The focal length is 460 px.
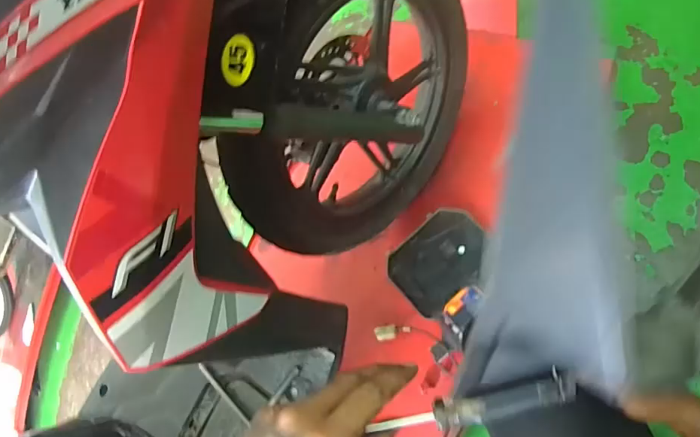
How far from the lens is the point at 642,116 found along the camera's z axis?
81.1 cm

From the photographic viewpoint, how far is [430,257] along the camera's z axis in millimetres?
793

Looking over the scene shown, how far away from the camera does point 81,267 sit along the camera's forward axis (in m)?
0.241

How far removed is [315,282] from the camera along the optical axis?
88.1cm

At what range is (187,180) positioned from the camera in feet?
1.001

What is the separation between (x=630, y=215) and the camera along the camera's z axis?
76.5 centimetres

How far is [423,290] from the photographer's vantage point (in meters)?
0.777

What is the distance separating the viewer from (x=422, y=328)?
0.756 m

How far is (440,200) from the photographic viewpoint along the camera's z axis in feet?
2.663
